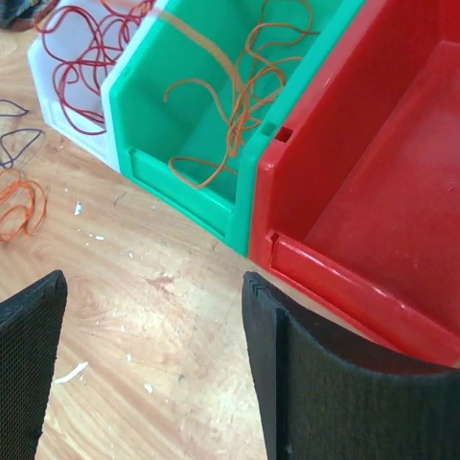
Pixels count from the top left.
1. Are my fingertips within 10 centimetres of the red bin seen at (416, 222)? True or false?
False.
